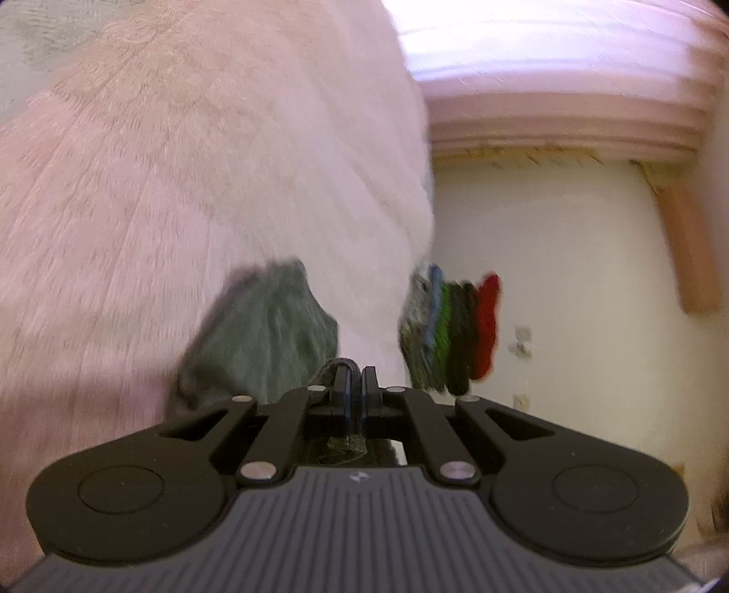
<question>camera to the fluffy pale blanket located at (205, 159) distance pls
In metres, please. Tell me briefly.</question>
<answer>Somewhere near 0.220 m.</answer>
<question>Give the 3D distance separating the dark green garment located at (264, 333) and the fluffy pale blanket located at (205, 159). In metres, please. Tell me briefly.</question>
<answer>roughly 0.141 m</answer>
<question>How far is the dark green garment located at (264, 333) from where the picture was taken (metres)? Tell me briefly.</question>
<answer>Maybe 0.260 m.</answer>
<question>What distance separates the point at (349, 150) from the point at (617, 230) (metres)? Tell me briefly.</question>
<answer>approx 2.117 m</answer>
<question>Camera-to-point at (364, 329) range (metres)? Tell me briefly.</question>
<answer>Depth: 0.545 m.</answer>
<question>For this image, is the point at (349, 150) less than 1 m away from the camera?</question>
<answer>yes</answer>
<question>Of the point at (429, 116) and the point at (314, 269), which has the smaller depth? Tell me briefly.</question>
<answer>The point at (314, 269), it seems.</answer>
